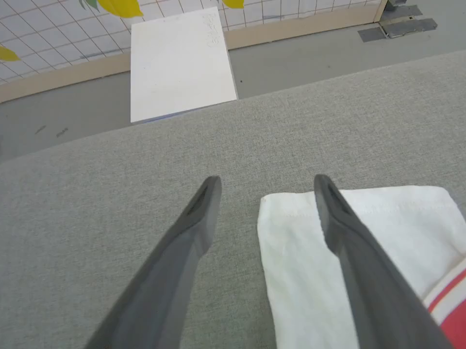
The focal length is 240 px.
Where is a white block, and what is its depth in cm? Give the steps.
Location: (180, 68)
Endpoints: (131, 74), (227, 53)
Span in the image = √((227 - 131)² + (74 - 53)²) = 98 px
Actual span ≈ 22.1 cm
Distance = focal length × actual span / span in the image = 240 × 22.1 / 98 = 54.1 cm
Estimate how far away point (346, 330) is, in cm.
13.8
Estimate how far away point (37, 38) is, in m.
0.544
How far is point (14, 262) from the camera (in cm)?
17.5
